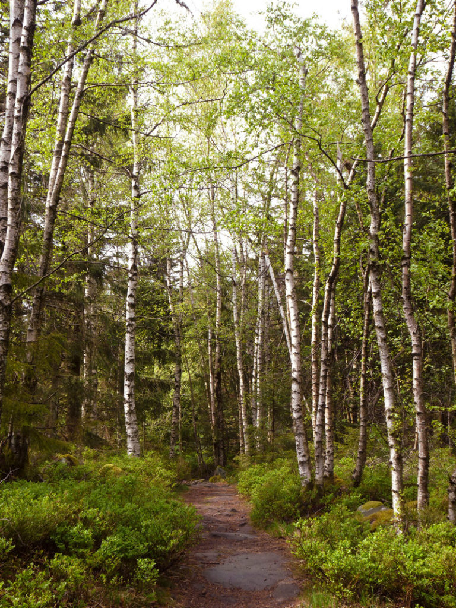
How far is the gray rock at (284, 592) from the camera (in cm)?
495.7
